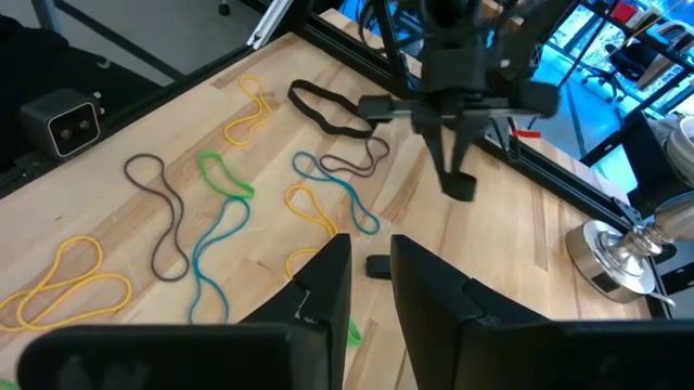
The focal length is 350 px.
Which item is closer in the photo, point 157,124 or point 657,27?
point 157,124

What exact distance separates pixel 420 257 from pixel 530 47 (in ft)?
1.672

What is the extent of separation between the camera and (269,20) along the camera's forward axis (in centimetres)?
55.8

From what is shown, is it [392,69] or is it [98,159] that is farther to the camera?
[392,69]

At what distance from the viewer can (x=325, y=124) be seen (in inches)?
19.40

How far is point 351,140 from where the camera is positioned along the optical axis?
505 mm

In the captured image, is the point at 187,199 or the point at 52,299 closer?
the point at 52,299

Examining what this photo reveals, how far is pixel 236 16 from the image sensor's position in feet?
7.706

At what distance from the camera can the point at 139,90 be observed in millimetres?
403

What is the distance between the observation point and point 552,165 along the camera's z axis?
26.03 inches

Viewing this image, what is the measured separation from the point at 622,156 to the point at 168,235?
1.630 m

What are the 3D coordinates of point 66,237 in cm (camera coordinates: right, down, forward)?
(-22.5, 3.7, 28.1)

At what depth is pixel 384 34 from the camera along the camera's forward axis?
0.591 m

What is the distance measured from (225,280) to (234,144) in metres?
0.169

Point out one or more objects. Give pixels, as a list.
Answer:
- black cable (324, 108)

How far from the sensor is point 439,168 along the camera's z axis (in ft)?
1.153

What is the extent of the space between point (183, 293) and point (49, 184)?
5.98 inches

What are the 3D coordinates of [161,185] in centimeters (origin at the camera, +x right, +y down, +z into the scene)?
(-18.0, -0.6, 34.3)
